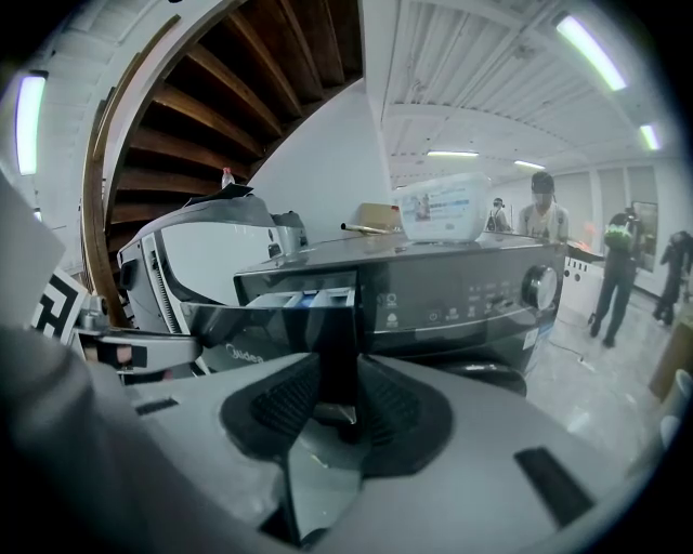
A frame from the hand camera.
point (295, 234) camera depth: 46.7 inches
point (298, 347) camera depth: 4.5 inches
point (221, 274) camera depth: 16.4 inches
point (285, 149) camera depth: 52.5 inches
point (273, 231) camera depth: 26.5 inches
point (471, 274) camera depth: 6.5 inches
